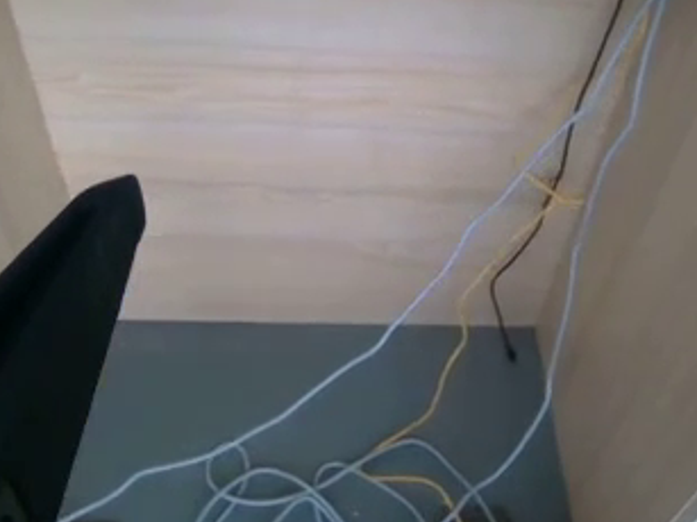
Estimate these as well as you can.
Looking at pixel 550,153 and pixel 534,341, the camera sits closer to pixel 550,153.
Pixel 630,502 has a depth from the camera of 92.0 cm.
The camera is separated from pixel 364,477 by 114.2 cm.
